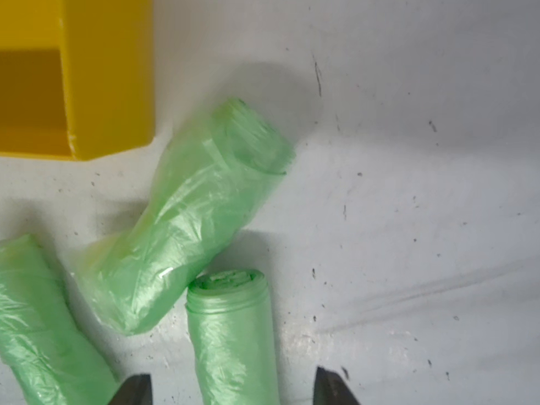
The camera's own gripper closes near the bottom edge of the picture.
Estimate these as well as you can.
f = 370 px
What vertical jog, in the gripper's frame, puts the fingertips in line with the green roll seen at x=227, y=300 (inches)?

down 1.0in

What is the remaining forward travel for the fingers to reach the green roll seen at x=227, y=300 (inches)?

2.3in

